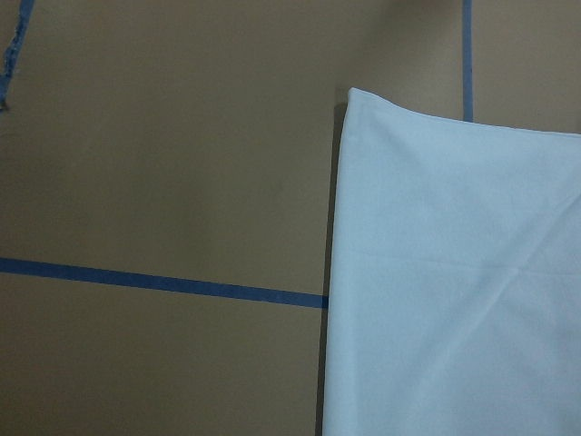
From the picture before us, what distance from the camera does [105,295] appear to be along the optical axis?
30.6cm

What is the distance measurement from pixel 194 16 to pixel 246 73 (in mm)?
69

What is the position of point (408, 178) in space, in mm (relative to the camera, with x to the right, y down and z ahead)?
(104, -37, 375)

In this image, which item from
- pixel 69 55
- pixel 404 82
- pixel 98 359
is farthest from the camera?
pixel 404 82

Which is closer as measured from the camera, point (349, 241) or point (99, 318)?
point (99, 318)

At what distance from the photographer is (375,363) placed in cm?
32.9

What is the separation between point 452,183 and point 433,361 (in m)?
0.157

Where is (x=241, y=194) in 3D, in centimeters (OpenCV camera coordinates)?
(-4.0, -2.1, 34.3)

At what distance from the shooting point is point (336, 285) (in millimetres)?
336

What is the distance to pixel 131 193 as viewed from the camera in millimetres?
326

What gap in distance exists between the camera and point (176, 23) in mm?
368

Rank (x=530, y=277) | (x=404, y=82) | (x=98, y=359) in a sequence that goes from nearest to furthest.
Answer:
(x=98, y=359), (x=530, y=277), (x=404, y=82)

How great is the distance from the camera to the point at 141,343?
30.3 centimetres

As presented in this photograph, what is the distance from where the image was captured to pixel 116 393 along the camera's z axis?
29.2 centimetres

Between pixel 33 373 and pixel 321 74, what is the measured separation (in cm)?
32.8

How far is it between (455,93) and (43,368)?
41.5 centimetres

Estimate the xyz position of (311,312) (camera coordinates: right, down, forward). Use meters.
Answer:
(0.016, 0.072, 0.331)

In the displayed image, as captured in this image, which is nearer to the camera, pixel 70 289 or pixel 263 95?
pixel 70 289

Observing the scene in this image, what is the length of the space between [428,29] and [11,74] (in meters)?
0.376

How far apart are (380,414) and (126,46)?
360mm

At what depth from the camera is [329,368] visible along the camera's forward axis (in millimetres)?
322

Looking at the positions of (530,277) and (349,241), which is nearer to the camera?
(349,241)

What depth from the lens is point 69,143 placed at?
0.326m
